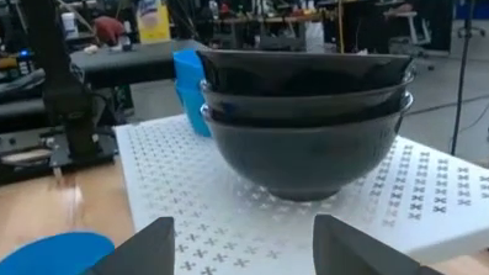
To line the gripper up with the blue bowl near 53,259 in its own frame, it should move 176 mm to the left and 185 mm down.
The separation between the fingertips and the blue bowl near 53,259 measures 365 mm.
